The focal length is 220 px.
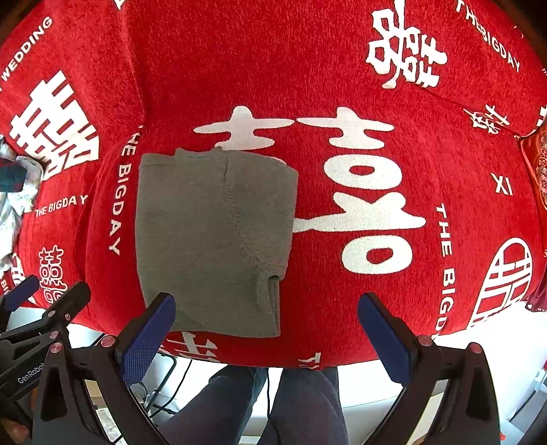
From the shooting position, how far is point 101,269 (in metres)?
0.347

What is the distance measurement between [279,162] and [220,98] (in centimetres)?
19.9

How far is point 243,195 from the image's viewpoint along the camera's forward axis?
0.295 m

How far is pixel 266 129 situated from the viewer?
1.213 ft

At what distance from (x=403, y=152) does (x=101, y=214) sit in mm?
643

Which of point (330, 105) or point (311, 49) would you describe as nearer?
point (311, 49)

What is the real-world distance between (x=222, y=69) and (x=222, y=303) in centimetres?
38.5

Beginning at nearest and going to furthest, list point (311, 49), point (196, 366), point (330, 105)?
point (311, 49), point (330, 105), point (196, 366)

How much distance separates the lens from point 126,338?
62 mm

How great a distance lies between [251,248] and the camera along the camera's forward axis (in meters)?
0.277

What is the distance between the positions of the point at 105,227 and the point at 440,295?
2.247ft

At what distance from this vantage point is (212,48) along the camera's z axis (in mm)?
265

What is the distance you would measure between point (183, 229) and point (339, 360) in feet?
1.085

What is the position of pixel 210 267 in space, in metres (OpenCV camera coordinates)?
(-0.084, 0.059, 0.275)

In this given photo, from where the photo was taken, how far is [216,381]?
0.396m

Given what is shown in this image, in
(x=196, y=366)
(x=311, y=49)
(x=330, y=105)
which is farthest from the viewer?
(x=196, y=366)

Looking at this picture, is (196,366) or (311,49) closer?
(311,49)

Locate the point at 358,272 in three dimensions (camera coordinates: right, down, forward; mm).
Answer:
(129, 74, 305)

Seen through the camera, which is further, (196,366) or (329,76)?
(196,366)

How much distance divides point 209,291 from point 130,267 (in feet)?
0.622

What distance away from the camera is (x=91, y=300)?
13.81 inches

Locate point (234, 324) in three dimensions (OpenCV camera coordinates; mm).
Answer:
(-53, 141, 272)

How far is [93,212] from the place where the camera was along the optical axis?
38.7cm
